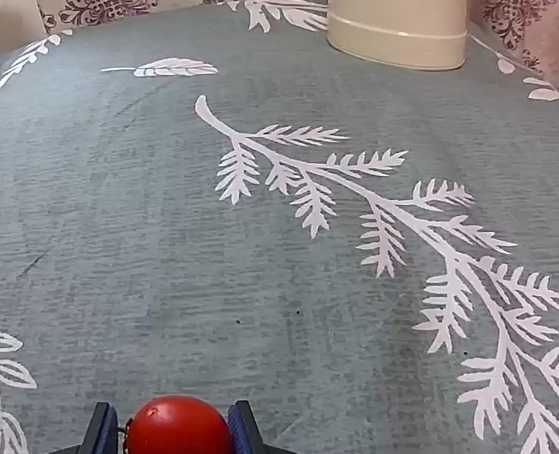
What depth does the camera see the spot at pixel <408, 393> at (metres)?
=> 0.129 metres
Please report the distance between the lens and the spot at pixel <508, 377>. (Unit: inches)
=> 5.2 inches
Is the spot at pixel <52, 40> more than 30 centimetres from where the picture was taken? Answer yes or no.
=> yes
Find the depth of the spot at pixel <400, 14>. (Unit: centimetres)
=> 31.3 centimetres
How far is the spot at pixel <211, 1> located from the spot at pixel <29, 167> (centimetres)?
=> 40.7 centimetres
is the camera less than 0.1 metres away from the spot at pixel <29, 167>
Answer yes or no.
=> no
